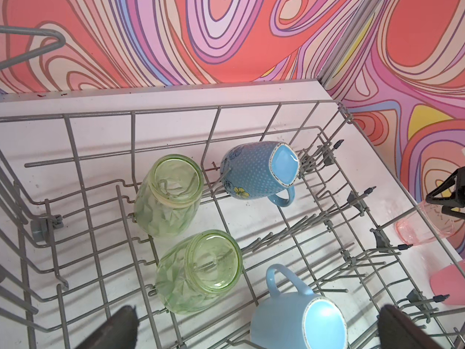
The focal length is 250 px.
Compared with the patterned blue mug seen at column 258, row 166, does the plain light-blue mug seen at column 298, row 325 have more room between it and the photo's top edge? Yes
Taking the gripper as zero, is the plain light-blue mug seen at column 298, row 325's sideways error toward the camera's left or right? Right
